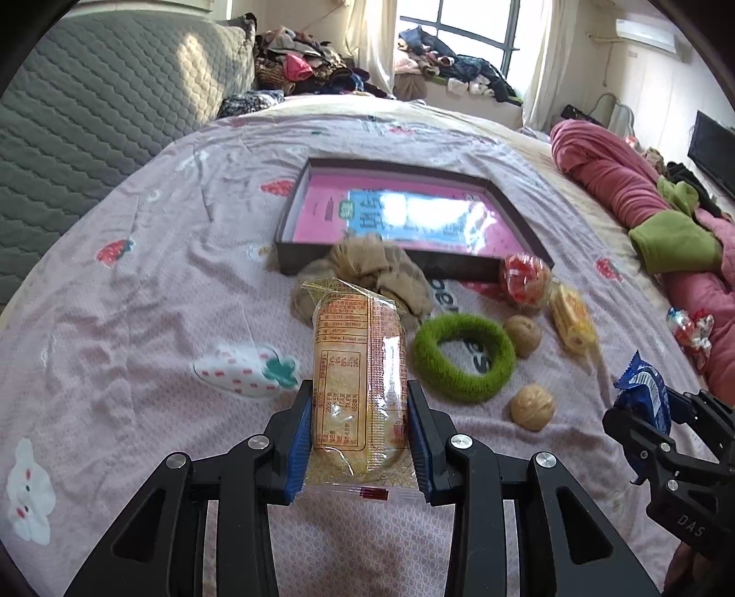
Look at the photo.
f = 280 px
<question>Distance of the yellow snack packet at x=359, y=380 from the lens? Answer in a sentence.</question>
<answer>Along the camera's viewing axis, the yellow snack packet at x=359, y=380 is 107 mm out.</answer>
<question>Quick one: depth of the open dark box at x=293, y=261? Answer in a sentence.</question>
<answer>Seen from the camera, the open dark box at x=293, y=261 lies at a depth of 258 mm.</answer>
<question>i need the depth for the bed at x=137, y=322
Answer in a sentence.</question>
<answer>The camera is separated from the bed at x=137, y=322 by 194 mm.</answer>
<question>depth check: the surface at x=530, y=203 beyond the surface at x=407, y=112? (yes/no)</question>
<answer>No.</answer>
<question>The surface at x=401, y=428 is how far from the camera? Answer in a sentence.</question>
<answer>The surface at x=401, y=428 is at a depth of 99 mm.</answer>
